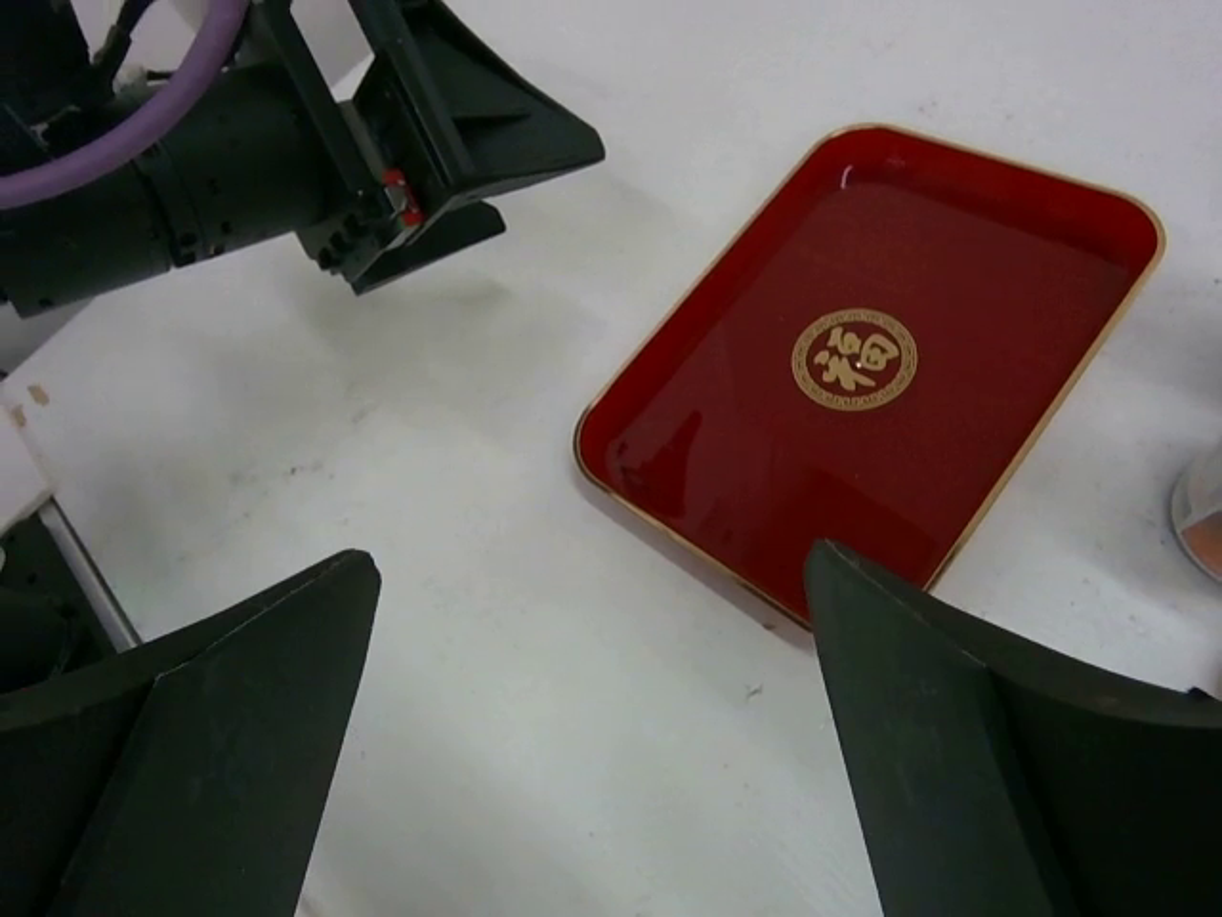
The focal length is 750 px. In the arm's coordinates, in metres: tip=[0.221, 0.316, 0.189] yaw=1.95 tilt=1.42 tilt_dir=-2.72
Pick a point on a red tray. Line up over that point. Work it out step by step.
Red tray: at (850, 383)
Where the gripper would land: (725, 732)
Gap right in the image ≈ 0.072 m
Gap up in the image ≈ 0.145 m
Image right, in the arm's axes = (cos(yaw), sin(yaw)) = (cos(1.95), sin(1.95)) = (-0.370, 0.929)
Image up, in the arm's axes = (-sin(yaw), cos(yaw)) = (-0.929, -0.370)
Move = gap right · image right + gap up · image up = 0.072 · (-0.370, 0.929) + 0.145 · (-0.929, -0.370) = (-0.161, 0.013) m
Target = tip + move = (0.221, 0.316) + (-0.161, 0.013) = (0.060, 0.329) m
Length of the move = √((-0.161)² + 0.013²) = 0.162 m
Lined up before moving (within 0.02 m)? 0.162 ≥ 0.02, so no
